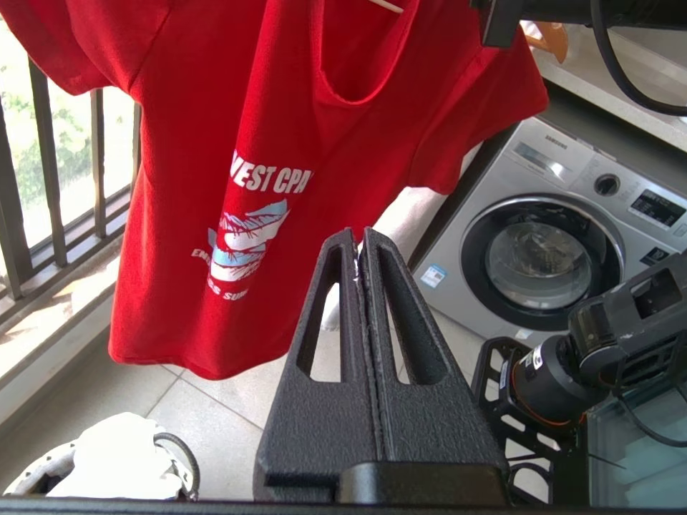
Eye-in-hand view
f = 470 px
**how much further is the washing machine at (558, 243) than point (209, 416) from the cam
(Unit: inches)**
8.9 in

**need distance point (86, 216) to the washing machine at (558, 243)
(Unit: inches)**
54.1 in

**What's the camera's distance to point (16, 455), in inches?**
40.7 in

